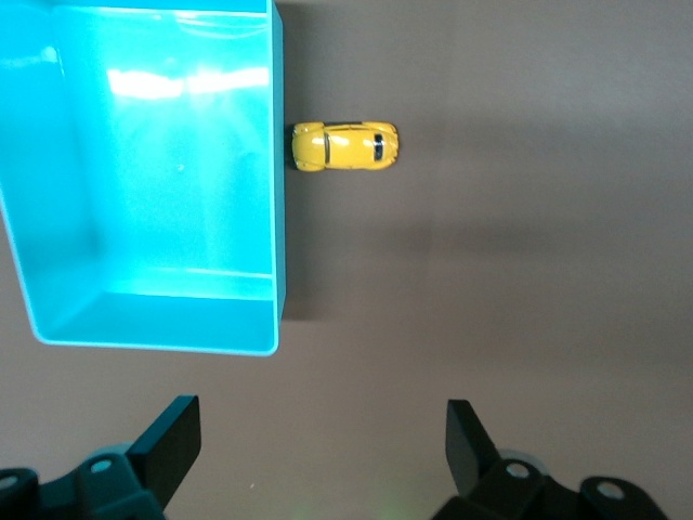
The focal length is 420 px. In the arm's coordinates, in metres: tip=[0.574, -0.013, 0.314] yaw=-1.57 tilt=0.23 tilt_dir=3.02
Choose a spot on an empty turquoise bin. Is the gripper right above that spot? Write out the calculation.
Empty turquoise bin: at (276, 217)
Where the gripper would land: (347, 229)
Error right in the picture ≈ -0.061 m
Error up in the picture ≈ 0.032 m
Picture right, in the arm's axes = (cos(yaw), sin(yaw)) = (cos(-1.57), sin(-1.57)) = (0.001, -1.000)
Picture up, in the arm's axes = (-sin(yaw), cos(yaw)) = (1.000, 0.001)
Move = error right * picture right + error up * picture up = -0.061 * (0.001, -1.000) + 0.032 * (1.000, 0.001) = (0.032, 0.061) m
Goal = tip + move = (0.574, -0.013) + (0.032, 0.061) = (0.606, 0.048) m
Length of the move = sqrt(0.032^2 + 0.061^2) = 0.069 m
Lined up (within 0.02 m)? 0.069 >= 0.02, so no
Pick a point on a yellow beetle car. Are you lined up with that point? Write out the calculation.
Yellow beetle car: at (343, 147)
Where the gripper would land: (347, 229)
Error right in the picture ≈ -0.001 m
Error up in the picture ≈ 0.089 m
Picture right, in the arm's axes = (cos(yaw), sin(yaw)) = (cos(-1.57), sin(-1.57)) = (0.001, -1.000)
Picture up, in the arm's axes = (-sin(yaw), cos(yaw)) = (1.000, 0.001)
Move = error right * picture right + error up * picture up = -0.001 * (0.001, -1.000) + 0.089 * (1.000, 0.001) = (0.089, 0.001) m
Goal = tip + move = (0.574, -0.013) + (0.089, 0.001) = (0.663, -0.012) m
Length of the move = sqrt(0.089^2 + 0.001^2) = 0.089 m
Lined up (within 0.02 m)? 0.089 >= 0.02, so no
